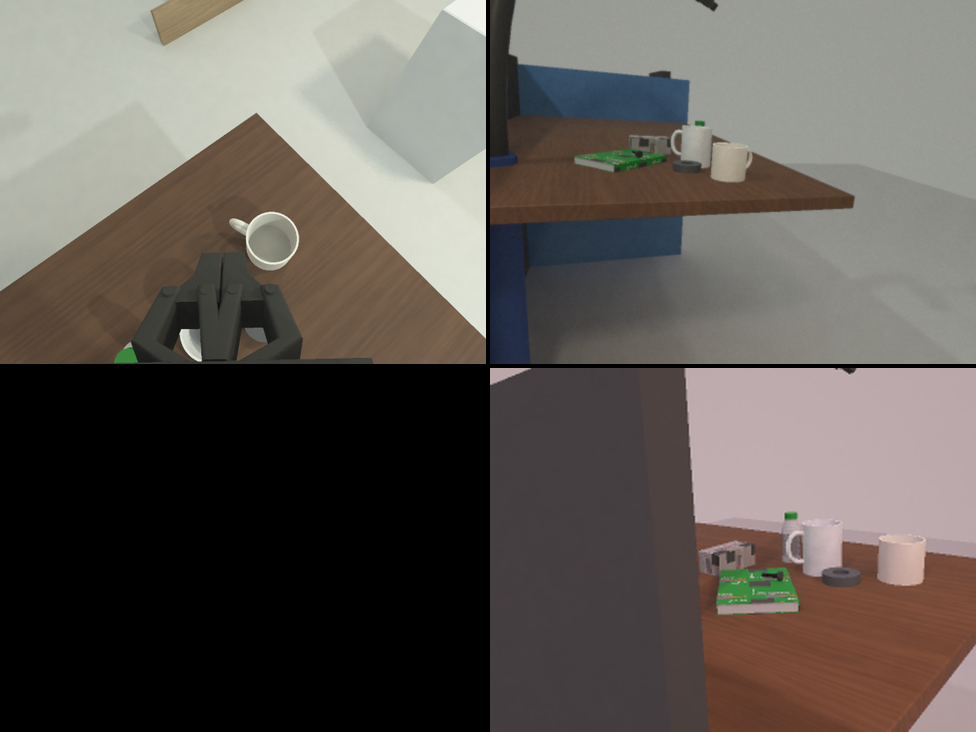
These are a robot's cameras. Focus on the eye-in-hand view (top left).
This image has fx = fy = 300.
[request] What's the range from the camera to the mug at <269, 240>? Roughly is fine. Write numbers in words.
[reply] fifty-three centimetres
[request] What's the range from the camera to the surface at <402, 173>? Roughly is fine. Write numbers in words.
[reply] one hundred fifty-five centimetres
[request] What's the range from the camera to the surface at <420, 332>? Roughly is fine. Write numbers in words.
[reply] forty-seven centimetres
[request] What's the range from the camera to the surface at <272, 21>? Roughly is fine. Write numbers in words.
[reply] two hundred one centimetres
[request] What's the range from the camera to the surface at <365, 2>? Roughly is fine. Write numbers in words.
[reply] two hundred six centimetres
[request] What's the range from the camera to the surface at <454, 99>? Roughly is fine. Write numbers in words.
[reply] one hundred seventeen centimetres
